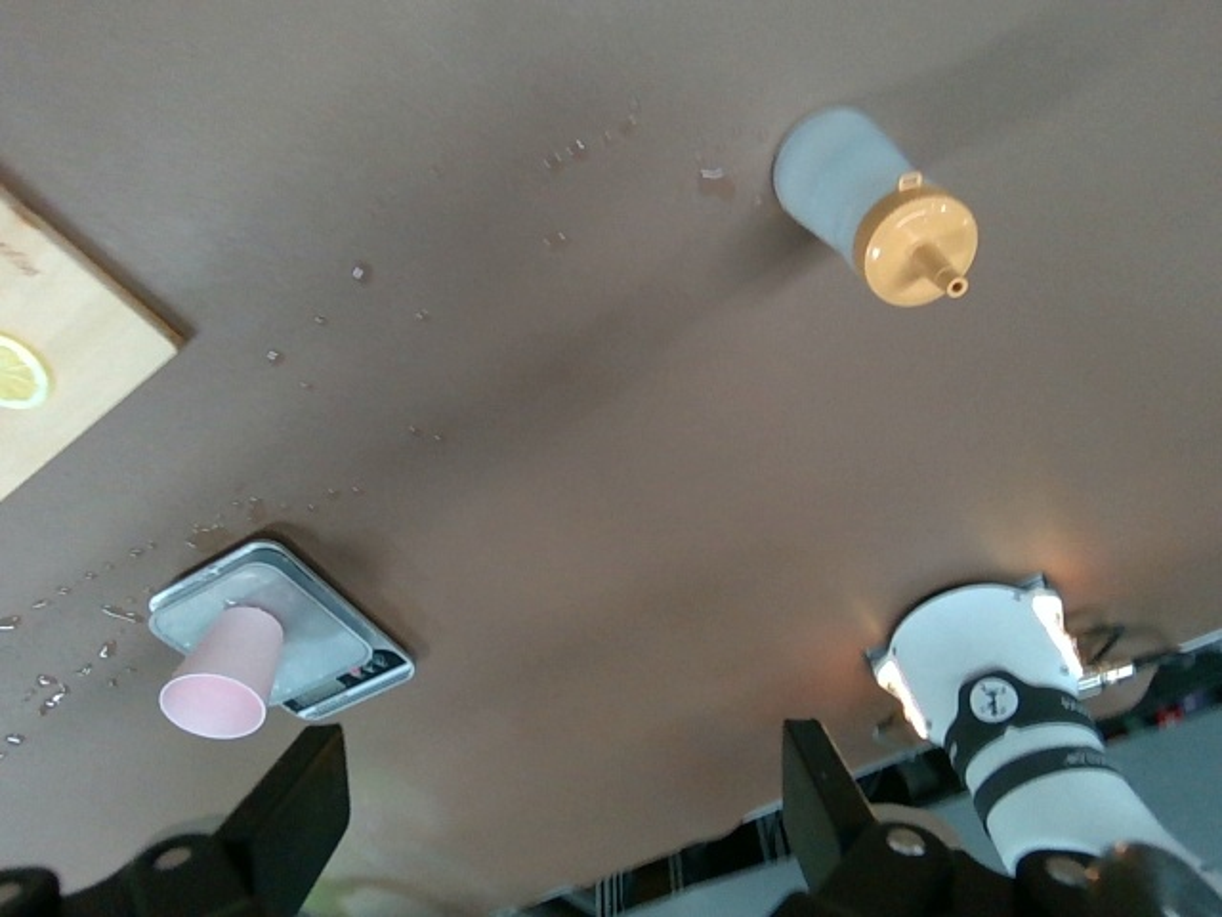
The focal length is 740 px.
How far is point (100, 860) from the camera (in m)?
0.919
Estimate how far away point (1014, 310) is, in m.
0.535
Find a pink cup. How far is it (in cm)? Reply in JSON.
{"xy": [214, 698], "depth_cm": 57.8}
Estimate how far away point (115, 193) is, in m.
0.458
